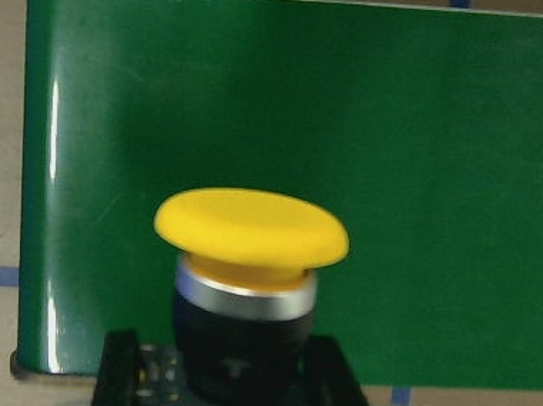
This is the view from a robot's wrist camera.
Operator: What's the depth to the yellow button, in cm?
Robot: 13.6
